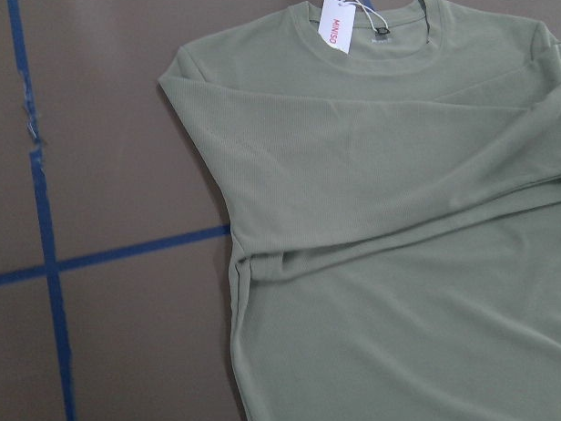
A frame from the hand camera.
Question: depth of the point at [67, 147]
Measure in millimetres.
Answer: Roughly 387 millimetres.

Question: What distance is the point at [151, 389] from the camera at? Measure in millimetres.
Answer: It's 331 millimetres away.

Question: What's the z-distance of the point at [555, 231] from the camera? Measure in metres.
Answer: About 0.468 metres.

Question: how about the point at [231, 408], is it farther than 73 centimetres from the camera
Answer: nope

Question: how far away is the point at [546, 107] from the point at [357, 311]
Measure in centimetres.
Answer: 36.9 centimetres or so.

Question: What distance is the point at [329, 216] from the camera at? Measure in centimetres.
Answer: Maybe 41.4 centimetres.

